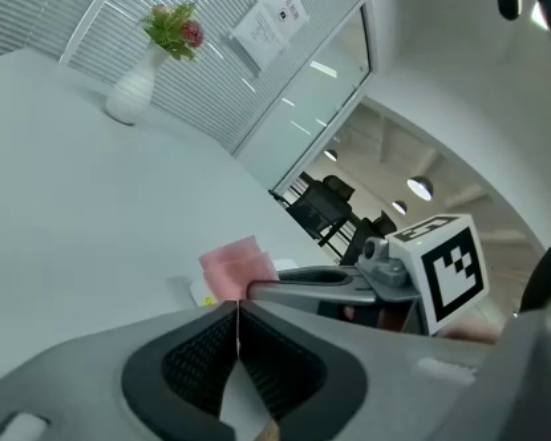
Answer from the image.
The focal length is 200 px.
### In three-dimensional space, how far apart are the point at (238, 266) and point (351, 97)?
About 246.6 cm.

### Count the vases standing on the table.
One vase

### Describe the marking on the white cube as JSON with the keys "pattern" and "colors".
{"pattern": "square fiducial marker with a pixelated design", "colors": ["black", "white"]}

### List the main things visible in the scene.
Vase with flowers, white table, grippers, pink item, marker cube, chairs

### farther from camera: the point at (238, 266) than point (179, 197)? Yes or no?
No.

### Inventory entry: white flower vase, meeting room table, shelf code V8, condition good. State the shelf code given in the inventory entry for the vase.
The shelf code for the vase is V8.

